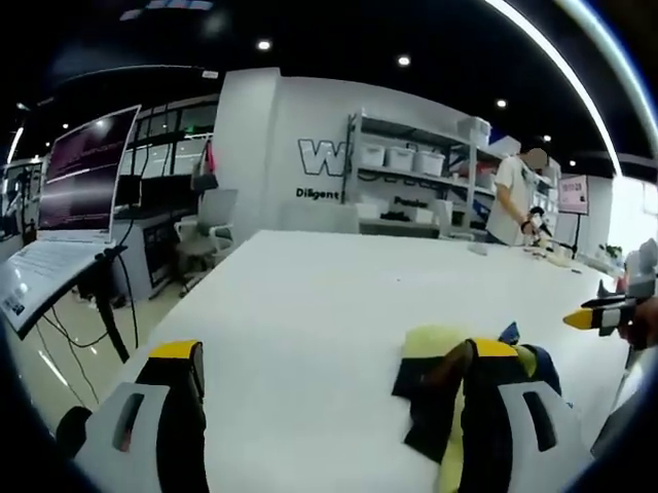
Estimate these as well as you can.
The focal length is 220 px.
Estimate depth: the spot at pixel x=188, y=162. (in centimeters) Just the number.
271.8
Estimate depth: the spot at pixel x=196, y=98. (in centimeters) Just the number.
237.0
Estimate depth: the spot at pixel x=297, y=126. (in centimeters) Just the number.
244.5
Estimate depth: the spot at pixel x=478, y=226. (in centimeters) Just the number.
282.7
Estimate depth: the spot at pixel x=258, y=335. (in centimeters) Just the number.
28.9
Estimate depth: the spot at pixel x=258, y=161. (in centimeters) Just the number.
225.6
